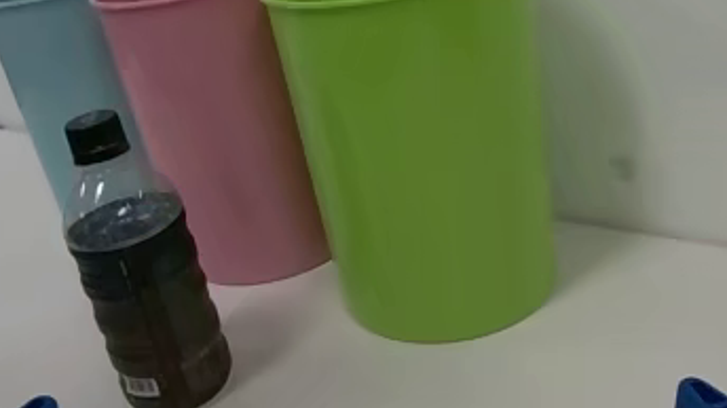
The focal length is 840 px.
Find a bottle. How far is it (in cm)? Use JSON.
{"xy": [138, 258], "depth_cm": 45.6}
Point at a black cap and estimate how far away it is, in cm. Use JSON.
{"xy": [96, 136], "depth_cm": 44.6}
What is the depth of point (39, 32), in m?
0.642
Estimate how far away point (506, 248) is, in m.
0.496
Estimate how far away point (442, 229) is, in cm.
48.1
